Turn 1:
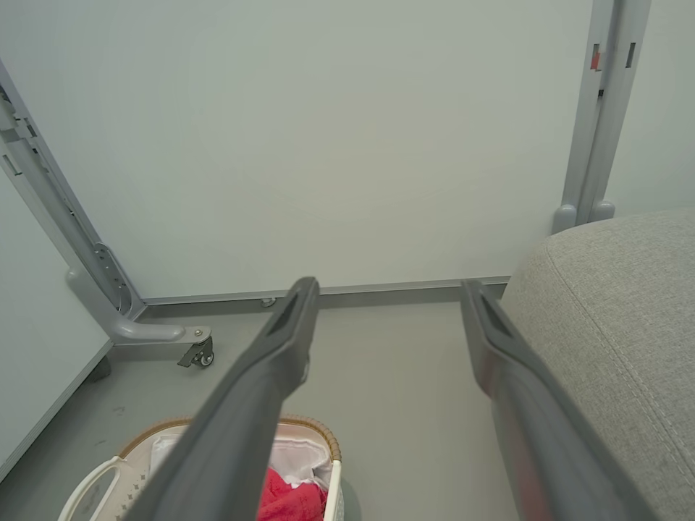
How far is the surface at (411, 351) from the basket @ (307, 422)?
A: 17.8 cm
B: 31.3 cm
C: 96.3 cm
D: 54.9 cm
B: 31.3 cm
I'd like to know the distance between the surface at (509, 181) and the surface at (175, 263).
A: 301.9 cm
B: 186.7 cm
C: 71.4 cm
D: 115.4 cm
C: 71.4 cm
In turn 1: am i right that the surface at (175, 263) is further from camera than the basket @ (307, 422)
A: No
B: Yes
B: Yes
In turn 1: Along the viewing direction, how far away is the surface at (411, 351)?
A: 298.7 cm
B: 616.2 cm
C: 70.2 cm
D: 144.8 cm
C: 70.2 cm
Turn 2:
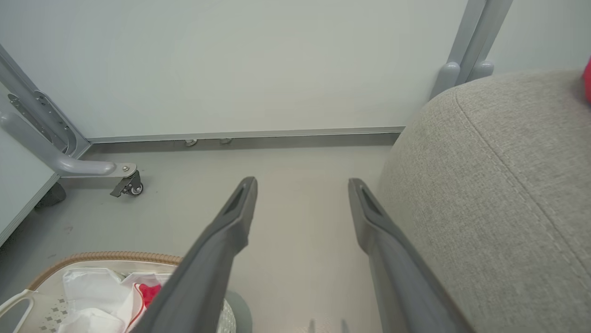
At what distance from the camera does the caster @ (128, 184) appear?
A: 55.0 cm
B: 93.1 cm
A: 55.0 cm
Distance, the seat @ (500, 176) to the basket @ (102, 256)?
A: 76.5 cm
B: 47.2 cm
B: 47.2 cm
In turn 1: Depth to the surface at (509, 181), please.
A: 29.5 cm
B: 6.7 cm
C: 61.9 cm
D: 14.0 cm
C: 61.9 cm
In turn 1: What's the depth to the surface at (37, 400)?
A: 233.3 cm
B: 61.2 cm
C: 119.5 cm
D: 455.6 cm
B: 61.2 cm
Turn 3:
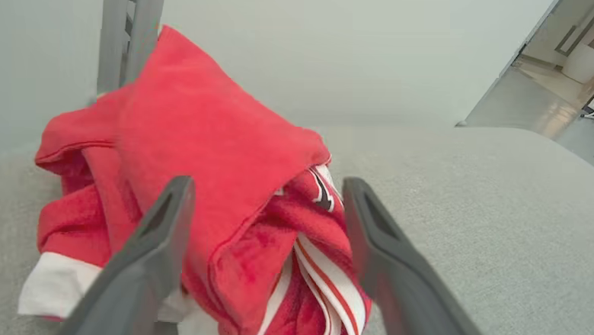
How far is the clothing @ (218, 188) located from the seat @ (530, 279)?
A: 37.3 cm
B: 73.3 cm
A: 37.3 cm
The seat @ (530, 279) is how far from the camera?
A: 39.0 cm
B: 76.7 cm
A: 39.0 cm
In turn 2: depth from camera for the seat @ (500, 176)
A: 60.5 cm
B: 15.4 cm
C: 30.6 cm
B: 15.4 cm
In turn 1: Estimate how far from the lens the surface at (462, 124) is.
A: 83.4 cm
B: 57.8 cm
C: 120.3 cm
B: 57.8 cm
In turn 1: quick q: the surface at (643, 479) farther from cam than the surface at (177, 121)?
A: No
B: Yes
A: No
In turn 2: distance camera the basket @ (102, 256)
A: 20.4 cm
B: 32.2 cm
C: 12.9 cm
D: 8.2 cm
B: 32.2 cm
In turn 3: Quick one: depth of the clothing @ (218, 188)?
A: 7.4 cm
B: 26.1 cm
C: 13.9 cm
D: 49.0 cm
C: 13.9 cm
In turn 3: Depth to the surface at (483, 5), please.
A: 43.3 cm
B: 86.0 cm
B: 86.0 cm
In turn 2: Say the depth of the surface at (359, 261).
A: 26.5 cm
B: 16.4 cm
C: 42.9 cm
C: 42.9 cm
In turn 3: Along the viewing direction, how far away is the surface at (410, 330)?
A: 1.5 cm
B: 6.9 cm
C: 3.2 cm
B: 6.9 cm
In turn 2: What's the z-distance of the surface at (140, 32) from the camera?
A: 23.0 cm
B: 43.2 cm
B: 43.2 cm
